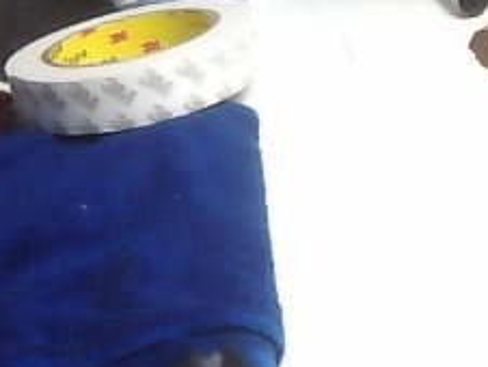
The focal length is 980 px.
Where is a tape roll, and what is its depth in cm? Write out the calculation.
Pixel: (132, 61)
Edges: (14, 98), (250, 39)
Apparent size = sqrt((250 - 14)^2 + (98 - 39)^2) = 243 px
True size: about 11.1 cm
Depth = focal length * true size / apparent size = 980 * 11.1 / 243 = 44.8 cm
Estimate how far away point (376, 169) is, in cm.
39.6
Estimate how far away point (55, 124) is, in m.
0.439
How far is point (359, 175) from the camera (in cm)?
39.5
